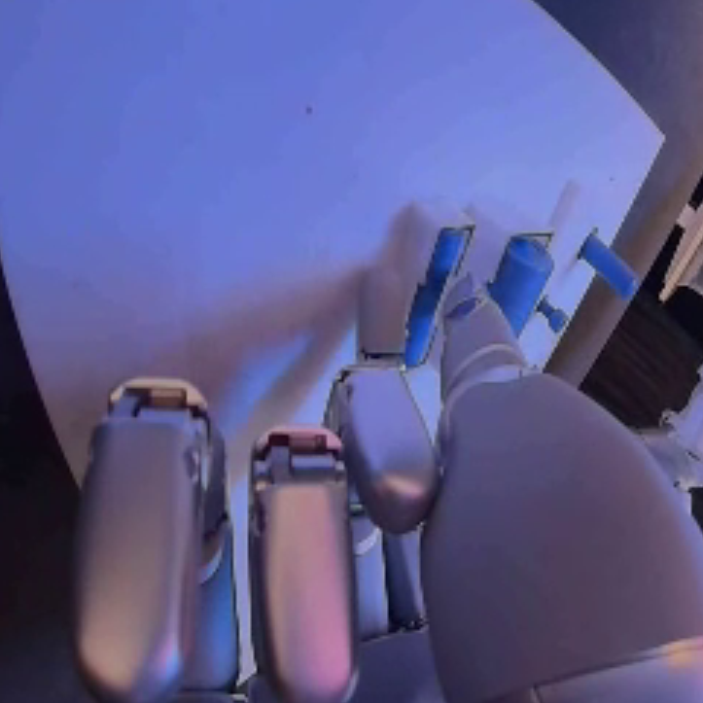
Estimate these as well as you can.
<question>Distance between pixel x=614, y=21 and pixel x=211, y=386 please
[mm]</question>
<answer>About 203 mm apart.</answer>
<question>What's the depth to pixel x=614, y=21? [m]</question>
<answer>That's 0.130 m.</answer>
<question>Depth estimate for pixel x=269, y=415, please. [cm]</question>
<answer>That's 13.7 cm.</answer>
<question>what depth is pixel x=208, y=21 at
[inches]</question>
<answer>It's 2.5 in away.</answer>
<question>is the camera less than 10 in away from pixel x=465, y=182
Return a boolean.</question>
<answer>true</answer>
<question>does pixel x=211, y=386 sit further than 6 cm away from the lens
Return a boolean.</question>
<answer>true</answer>
